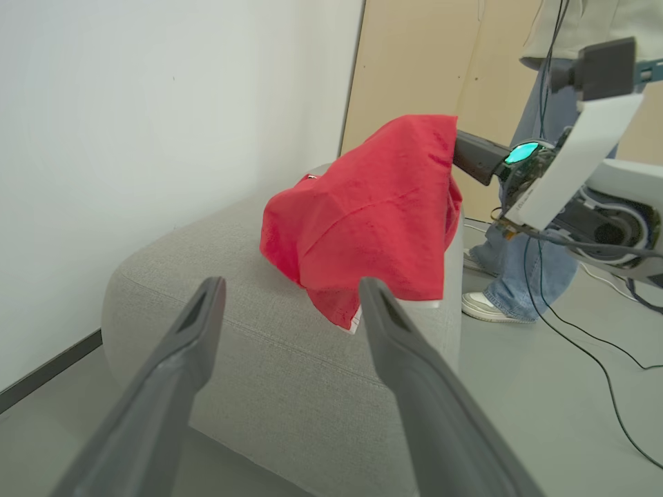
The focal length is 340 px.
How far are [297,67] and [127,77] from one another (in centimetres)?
93.3

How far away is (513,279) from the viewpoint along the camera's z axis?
1180mm

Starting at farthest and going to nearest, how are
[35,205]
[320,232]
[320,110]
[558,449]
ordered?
[320,110] > [558,449] > [35,205] > [320,232]

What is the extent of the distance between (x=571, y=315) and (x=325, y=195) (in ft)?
4.809

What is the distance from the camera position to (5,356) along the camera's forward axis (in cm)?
60.0

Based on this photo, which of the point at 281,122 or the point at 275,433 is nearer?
the point at 275,433

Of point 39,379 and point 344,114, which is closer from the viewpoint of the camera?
point 39,379

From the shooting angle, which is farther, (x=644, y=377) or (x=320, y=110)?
(x=320, y=110)

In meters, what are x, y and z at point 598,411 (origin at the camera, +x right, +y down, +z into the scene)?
(0.715, 0.436, 0.909)

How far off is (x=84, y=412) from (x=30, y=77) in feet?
2.254

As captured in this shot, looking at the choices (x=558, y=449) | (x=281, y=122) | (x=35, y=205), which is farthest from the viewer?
(x=281, y=122)

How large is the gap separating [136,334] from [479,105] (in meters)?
2.000

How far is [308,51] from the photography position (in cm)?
157.1

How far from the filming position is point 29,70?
1.776ft

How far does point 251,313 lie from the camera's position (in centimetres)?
48.5

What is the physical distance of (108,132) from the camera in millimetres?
720

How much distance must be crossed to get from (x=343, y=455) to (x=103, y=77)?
85.9cm

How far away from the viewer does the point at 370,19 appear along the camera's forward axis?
6.116ft

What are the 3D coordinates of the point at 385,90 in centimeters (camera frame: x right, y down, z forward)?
(30.5, -90.2, 197.3)

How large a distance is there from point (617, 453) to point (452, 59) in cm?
181.1

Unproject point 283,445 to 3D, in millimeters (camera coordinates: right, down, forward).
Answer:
(-69, 288, 467)

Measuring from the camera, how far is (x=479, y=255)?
1438mm

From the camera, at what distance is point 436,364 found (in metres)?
0.080
